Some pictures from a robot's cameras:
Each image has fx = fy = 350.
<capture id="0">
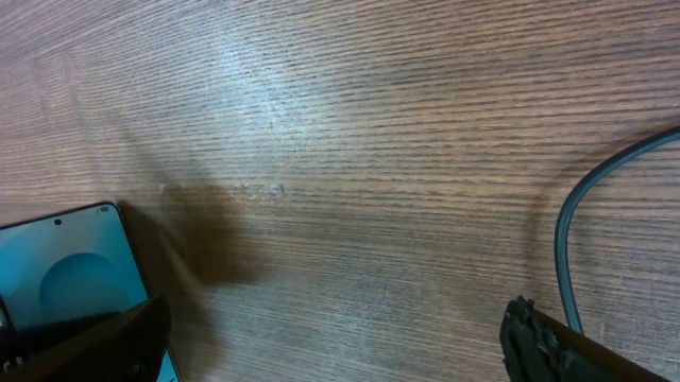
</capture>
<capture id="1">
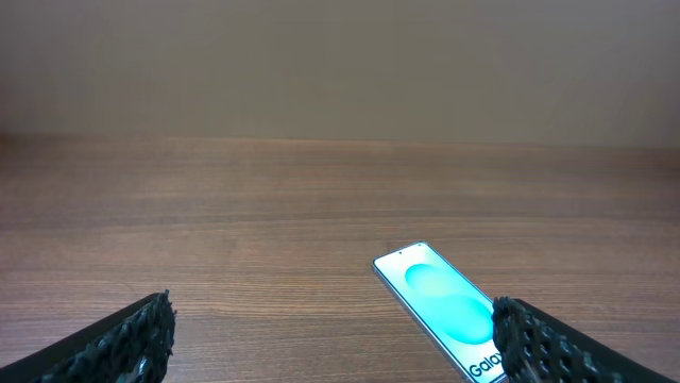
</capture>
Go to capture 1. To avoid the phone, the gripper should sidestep left.
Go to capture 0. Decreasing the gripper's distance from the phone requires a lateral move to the left.
